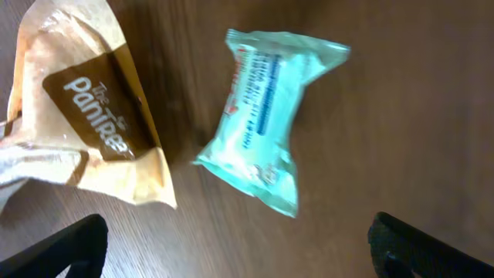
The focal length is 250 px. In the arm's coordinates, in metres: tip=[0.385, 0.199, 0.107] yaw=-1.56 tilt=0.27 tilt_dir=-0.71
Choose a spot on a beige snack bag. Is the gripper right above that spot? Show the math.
Beige snack bag: at (79, 141)
Going straight down, the gripper lands at: (225, 161)
Offset right in the image ~ -0.085 m
Offset up in the image ~ 0.018 m
Image right, in the arm's axes = (cos(yaw), sin(yaw)) = (cos(-1.56), sin(-1.56)) = (0.011, -1.000)
Image up, in the arm's axes = (-sin(yaw), cos(yaw)) = (1.000, 0.011)
Move = offset right * image right + offset up * image up = -0.085 * (0.011, -1.000) + 0.018 * (1.000, 0.011) = (0.017, 0.085) m
Target = tip + move = (0.385, 0.199) + (0.017, 0.085) = (0.402, 0.284) m
Length of the move = sqrt(0.017**2 + 0.085**2) = 0.087 m
Lined up (within 0.02 m)? 0.087 >= 0.02, so no
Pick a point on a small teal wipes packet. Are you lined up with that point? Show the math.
Small teal wipes packet: at (283, 59)
Going straight down, the gripper lands at: (225, 161)
Offset right in the image ~ 0.036 m
Offset up in the image ~ 0.066 m
Image right, in the arm's axes = (cos(yaw), sin(yaw)) = (cos(-1.56), sin(-1.56)) = (0.011, -1.000)
Image up, in the arm's axes = (-sin(yaw), cos(yaw)) = (1.000, 0.011)
Move = offset right * image right + offset up * image up = 0.036 * (0.011, -1.000) + 0.066 * (1.000, 0.011) = (0.066, -0.035) m
Target = tip + move = (0.385, 0.199) + (0.066, -0.035) = (0.451, 0.164) m
Length of the move = sqrt(0.066**2 + (-0.035)**2) = 0.075 m
Lined up (within 0.02 m)? 0.075 >= 0.02, so no
